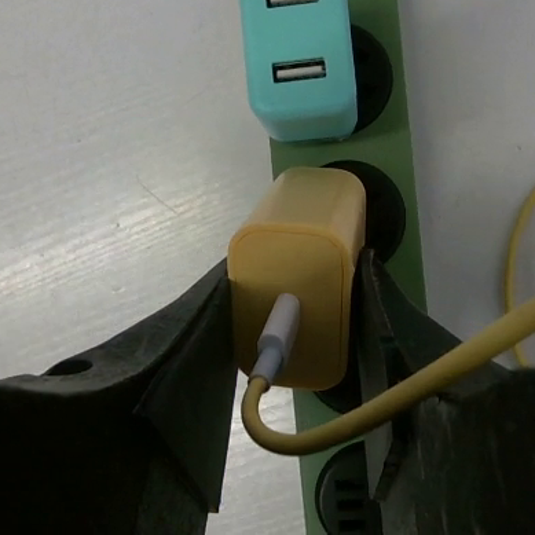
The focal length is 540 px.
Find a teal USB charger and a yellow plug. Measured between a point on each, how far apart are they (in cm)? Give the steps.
Teal USB charger: pixel (300, 46), depth ~ 12.1 cm
Yellow plug: pixel (295, 274), depth ~ 12.4 cm
Offset across the image ~ 5.1 cm
Depth offset = 12.4 - 12.1 = 0.3 cm
Straight-line distance = sqrt(offset across the image**2 + depth offset**2) = sqrt(5.1**2 + 0.3**2) = 5.1 cm
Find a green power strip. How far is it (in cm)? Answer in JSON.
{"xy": [396, 40], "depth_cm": 16.5}
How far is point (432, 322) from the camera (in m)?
0.095
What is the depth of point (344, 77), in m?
0.121
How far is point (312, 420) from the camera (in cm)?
16.4
